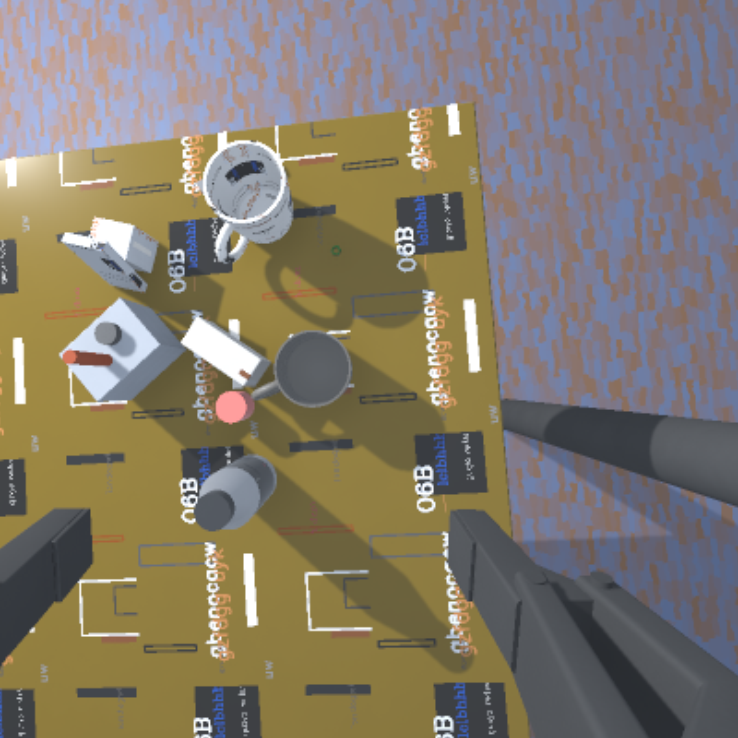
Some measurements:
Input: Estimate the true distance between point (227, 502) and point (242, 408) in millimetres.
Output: 121
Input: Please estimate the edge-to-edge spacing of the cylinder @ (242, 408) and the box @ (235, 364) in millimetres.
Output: 11
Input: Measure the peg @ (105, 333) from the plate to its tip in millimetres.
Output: 10
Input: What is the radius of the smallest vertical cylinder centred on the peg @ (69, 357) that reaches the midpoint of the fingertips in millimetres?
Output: 236
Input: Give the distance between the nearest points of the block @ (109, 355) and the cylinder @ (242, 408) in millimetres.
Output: 71
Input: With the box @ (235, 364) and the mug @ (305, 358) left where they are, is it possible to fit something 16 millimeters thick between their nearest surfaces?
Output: No.
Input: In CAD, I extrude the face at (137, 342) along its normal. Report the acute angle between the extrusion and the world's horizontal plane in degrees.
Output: 90
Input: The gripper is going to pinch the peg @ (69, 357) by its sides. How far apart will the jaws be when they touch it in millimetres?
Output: 12
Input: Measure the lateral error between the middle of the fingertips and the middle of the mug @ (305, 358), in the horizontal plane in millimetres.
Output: 65
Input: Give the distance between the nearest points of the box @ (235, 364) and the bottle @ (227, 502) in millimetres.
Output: 74
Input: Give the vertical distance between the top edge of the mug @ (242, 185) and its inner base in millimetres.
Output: 85
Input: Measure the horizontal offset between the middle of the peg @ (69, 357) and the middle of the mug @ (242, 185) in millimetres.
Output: 215
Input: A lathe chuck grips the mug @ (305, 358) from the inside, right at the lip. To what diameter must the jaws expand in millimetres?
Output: 69
